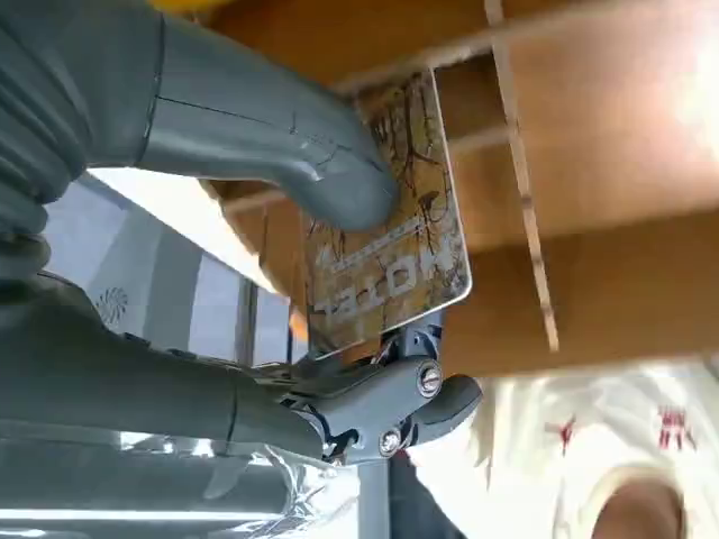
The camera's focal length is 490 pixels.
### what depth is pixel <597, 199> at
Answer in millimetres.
209

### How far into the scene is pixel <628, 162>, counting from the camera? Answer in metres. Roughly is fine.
0.19

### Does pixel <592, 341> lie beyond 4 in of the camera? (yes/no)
Yes.

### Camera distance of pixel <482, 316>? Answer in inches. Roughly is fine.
9

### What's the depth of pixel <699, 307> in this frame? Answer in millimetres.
190

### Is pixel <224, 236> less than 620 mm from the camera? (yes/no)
Yes.

